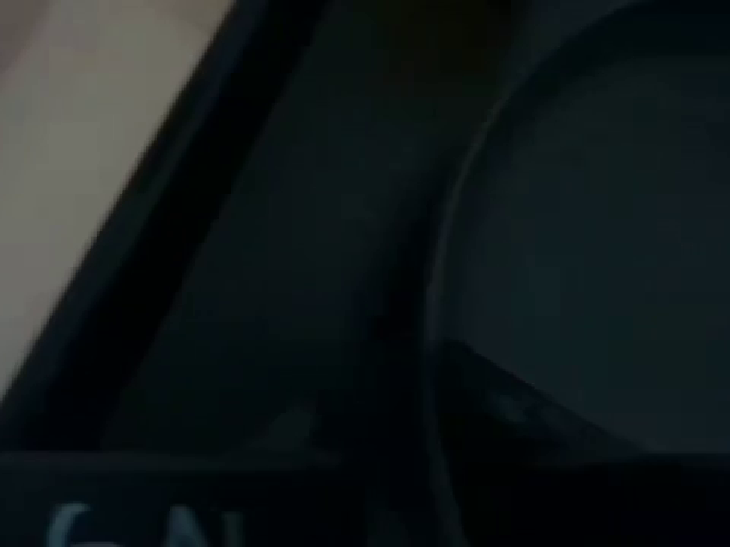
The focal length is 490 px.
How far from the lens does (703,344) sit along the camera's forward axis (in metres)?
0.15

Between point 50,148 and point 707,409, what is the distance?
21.8 cm

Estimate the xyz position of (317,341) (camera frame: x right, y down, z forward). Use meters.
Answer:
(-0.015, 0.022, 0.157)

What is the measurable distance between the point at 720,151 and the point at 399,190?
108 millimetres

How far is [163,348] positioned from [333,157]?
8.4cm

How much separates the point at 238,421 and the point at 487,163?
106mm

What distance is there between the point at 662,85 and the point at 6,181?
208 millimetres

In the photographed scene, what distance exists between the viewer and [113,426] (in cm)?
13.9

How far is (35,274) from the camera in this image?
0.474 feet

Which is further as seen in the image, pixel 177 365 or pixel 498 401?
pixel 177 365

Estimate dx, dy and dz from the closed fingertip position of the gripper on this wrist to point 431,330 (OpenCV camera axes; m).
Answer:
(0.005, -0.006, 0.012)

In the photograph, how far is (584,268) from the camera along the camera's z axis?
0.478 ft

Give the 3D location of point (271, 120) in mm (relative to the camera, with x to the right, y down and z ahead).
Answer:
(-32, -52, 170)

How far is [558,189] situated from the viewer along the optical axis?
5.80 inches

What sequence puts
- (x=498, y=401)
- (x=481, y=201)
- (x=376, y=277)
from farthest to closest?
(x=376, y=277) → (x=481, y=201) → (x=498, y=401)

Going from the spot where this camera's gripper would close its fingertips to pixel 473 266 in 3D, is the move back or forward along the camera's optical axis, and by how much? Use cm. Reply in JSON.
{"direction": "forward", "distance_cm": 2.8}

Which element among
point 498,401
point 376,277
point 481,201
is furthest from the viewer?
point 376,277

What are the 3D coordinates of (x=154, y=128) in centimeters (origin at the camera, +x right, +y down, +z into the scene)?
(-6.9, -4.8, 16.1)

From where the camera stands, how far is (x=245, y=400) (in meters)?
0.15

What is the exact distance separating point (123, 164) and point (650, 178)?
0.550 ft

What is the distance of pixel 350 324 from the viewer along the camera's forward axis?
16.0cm

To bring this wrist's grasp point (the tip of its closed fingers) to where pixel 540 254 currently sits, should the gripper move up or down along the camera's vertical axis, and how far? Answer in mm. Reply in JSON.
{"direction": "up", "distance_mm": 26}

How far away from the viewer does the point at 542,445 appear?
6.1 centimetres

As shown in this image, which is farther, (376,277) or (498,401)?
(376,277)

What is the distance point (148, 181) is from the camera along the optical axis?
0.15 m

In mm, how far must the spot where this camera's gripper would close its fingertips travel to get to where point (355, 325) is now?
54
